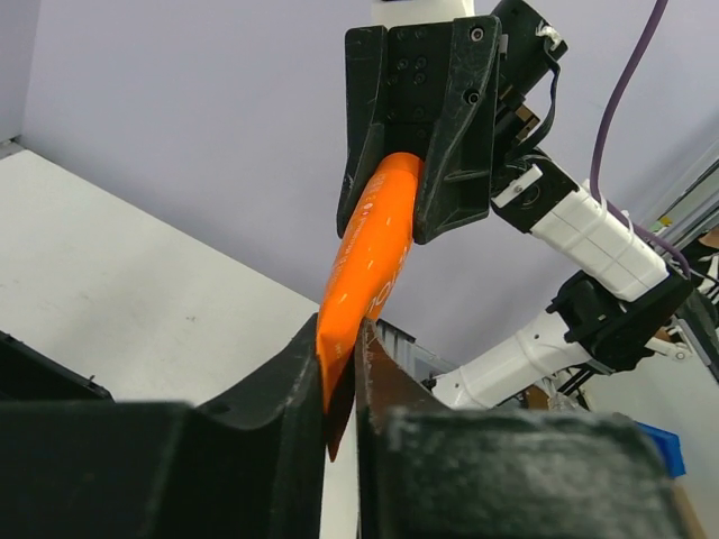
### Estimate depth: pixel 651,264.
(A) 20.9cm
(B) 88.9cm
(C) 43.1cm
C

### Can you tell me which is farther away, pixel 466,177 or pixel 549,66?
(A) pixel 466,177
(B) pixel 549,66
B

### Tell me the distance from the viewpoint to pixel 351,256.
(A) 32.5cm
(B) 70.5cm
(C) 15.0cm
C

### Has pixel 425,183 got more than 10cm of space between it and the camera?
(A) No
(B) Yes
B

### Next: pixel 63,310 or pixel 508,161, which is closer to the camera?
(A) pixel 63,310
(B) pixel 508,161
B

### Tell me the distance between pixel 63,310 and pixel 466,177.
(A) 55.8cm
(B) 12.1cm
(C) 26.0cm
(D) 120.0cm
A

